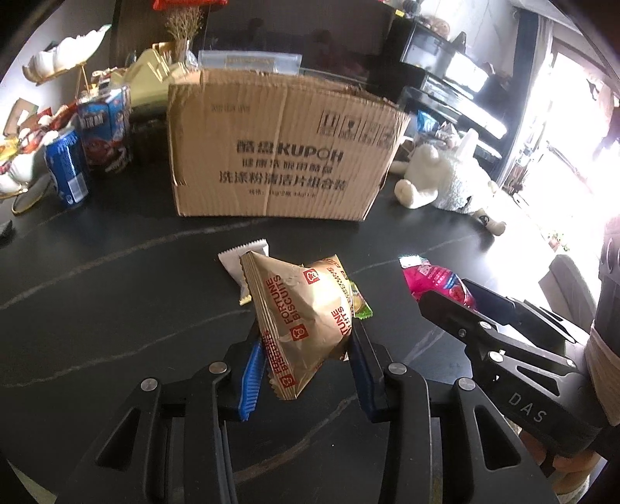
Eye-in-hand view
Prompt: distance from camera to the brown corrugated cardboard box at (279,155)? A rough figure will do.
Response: 21 centimeters

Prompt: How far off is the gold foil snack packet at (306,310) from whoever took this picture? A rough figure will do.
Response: 10 centimeters

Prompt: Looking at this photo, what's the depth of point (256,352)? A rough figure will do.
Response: 9 centimeters

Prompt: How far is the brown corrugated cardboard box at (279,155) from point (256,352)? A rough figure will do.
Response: 18 centimeters

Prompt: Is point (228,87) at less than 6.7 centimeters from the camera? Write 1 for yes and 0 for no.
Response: 0

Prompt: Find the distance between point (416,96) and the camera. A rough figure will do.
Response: 118 centimeters

